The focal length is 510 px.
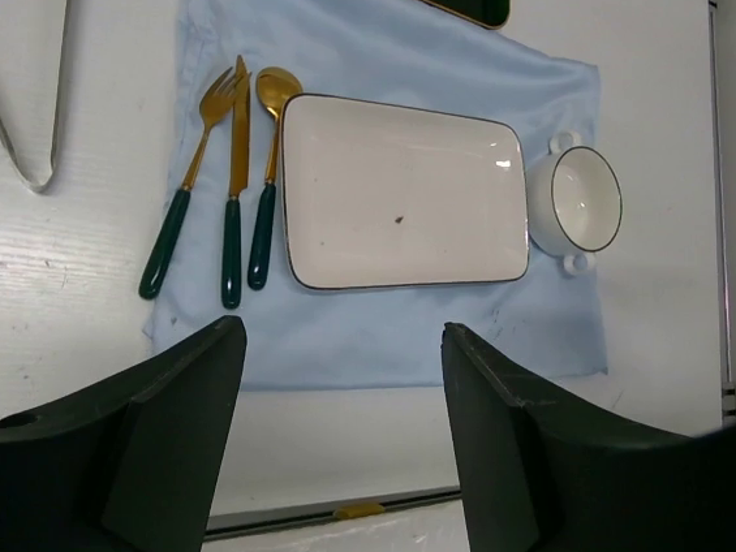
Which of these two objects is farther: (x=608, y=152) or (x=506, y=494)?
(x=608, y=152)

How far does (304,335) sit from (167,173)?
0.517 feet

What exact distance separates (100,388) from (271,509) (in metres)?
0.337

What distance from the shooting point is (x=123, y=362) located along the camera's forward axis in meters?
0.343

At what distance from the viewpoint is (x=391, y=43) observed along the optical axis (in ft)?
1.506

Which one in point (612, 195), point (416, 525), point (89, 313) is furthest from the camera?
point (612, 195)

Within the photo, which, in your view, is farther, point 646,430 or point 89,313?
point 89,313

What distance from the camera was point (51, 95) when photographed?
33.2 centimetres

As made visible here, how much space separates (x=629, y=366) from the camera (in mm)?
610

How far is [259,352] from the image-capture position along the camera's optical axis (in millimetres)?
386

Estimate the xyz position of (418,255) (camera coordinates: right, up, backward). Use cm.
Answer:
(4.4, 1.8, -44.7)

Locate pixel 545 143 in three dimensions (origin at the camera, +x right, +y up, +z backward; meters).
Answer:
(0.190, 0.142, -0.548)

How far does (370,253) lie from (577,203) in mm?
264

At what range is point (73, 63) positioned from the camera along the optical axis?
13.39 inches

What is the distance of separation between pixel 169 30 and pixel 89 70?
6.7 cm

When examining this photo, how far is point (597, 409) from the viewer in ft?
0.274

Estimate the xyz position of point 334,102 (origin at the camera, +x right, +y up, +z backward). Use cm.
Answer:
(-2.7, 13.8, -40.5)

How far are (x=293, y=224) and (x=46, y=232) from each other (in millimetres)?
164

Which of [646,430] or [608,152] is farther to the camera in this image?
[608,152]

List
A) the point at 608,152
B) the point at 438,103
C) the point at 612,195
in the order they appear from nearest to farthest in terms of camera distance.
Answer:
the point at 438,103, the point at 612,195, the point at 608,152

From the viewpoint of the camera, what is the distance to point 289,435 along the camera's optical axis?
398 mm

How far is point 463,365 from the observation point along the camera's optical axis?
0.118m

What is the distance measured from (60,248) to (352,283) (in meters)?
0.204
